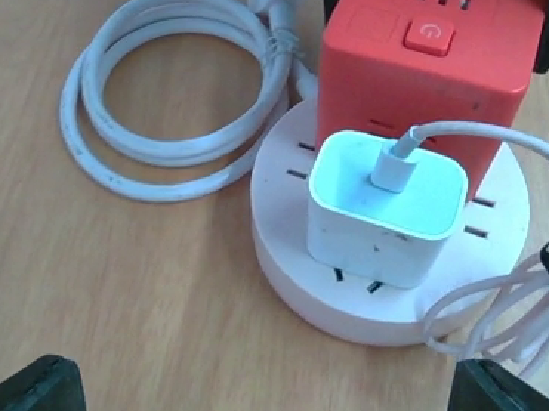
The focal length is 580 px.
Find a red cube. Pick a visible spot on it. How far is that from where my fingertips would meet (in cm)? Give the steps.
Where the fingertips would meet: pixel (268, 391), depth: about 9.5 cm
Red cube: pixel (432, 36), depth: about 16.4 cm
Forward = object depth - fingertip depth = 16.4 - 9.5 = 6.9 cm
Right of the fingertips: about 4.7 cm
Down from the fingertips: about -7.6 cm
Straight-line distance = sqrt(forward^2 + right^2 + down^2) = sqrt(6.9^2 + 4.7^2 + (-7.6)^2) = 11.3 cm
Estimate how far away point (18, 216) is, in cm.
24.0
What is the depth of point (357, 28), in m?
0.170
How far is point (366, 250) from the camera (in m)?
0.174
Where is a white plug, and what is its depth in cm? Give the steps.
Location: (384, 201)
Edges: (308, 186), (457, 233)
Size in pixels = sqrt((457 - 308)^2 + (233 - 186)^2) = 156 px
Actual size: about 4.2 cm
Depth = focal length * actual size / size in pixels = 580 * 4.2 / 156 = 15.6 cm
